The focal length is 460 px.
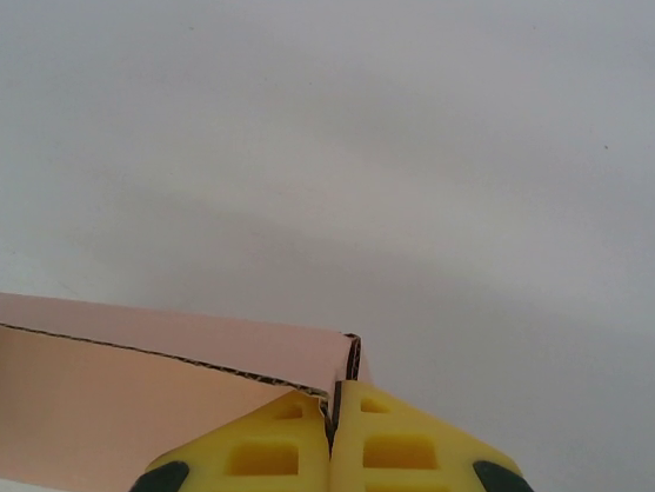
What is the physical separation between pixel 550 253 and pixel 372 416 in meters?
0.18

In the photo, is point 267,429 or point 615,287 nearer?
point 267,429

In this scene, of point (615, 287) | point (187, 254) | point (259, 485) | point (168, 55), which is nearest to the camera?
point (259, 485)

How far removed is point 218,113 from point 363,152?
0.345 feet

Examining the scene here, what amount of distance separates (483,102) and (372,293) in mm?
143

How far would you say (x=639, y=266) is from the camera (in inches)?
8.61

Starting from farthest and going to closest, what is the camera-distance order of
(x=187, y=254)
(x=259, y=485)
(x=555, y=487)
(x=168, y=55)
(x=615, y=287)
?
(x=168, y=55) → (x=187, y=254) → (x=615, y=287) → (x=555, y=487) → (x=259, y=485)

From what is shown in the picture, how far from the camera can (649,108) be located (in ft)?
0.86

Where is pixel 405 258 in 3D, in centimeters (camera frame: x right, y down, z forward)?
(4.0, 0.6, 23.6)

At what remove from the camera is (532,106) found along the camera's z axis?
27.5 cm

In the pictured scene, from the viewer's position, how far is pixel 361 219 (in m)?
0.25

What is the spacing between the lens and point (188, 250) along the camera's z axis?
0.25 m

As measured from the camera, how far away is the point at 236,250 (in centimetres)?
25.1

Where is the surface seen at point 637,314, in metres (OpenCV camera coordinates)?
(0.141, 0.031, 0.208)

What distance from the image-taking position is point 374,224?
0.25 metres

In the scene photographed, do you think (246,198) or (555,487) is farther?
(246,198)

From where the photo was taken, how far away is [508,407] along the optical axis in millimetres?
196

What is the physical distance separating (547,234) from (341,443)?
0.654 feet

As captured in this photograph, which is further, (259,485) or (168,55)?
(168,55)

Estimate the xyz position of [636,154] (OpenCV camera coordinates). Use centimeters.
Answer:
(16.9, -5.0, 24.9)

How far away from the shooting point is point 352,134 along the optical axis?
0.920ft

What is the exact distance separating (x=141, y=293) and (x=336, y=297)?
0.10m

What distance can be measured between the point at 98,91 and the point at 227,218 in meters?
0.16
